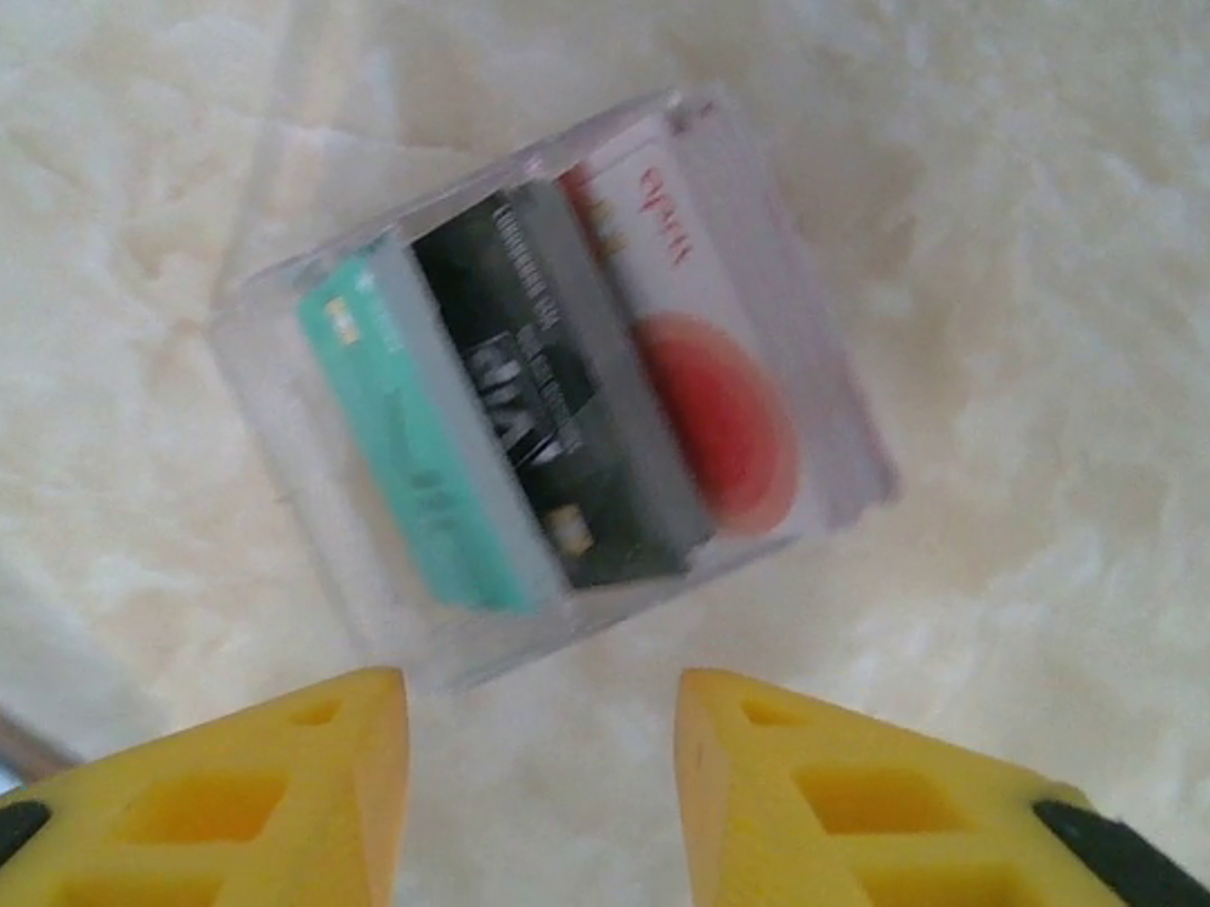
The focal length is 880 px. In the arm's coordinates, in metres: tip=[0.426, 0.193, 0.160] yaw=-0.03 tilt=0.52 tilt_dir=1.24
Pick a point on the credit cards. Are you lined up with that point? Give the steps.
Credit cards: pixel (539, 405)
Spot straight below the gripper: (459, 557)
Gap right in the picture: about 0.017 m
Gap up in the picture: about 0.035 m
Picture right, in the arm's axes = (cos(yaw), sin(yaw)) = (cos(-0.03), sin(-0.03)) = (1.000, -0.030)
Picture up, in the arm's axes = (-sin(yaw), cos(yaw)) = (0.030, 1.000)
Move = gap right * picture right + gap up * picture up = 0.017 * (1.000, -0.030) + 0.035 * (0.030, 1.000) = (0.018, 0.034) m
New position = tip + move = (0.426, 0.193) + (0.018, 0.034) = (0.444, 0.227) m
Length of the move = sqrt(0.018^2 + 0.034^2) = 0.038 m
Lined up (within 0.02 m)? 0.038 >= 0.02, so no
